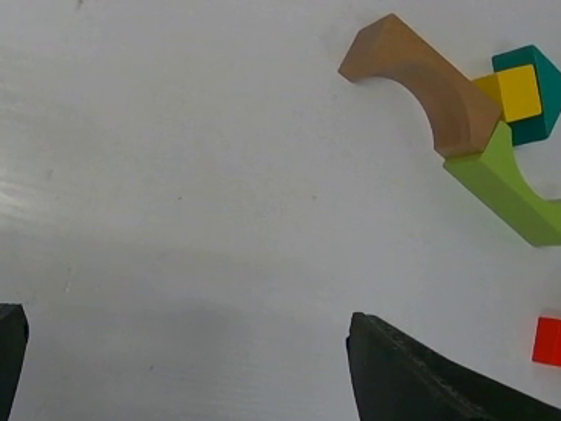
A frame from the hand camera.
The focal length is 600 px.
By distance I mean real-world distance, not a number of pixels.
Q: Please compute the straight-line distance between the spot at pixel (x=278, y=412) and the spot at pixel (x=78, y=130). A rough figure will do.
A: It's about 15 centimeters.
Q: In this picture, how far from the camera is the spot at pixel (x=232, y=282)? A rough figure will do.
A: About 26 centimeters from the camera.
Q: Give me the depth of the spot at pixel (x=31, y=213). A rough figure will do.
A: Its depth is about 22 centimeters.
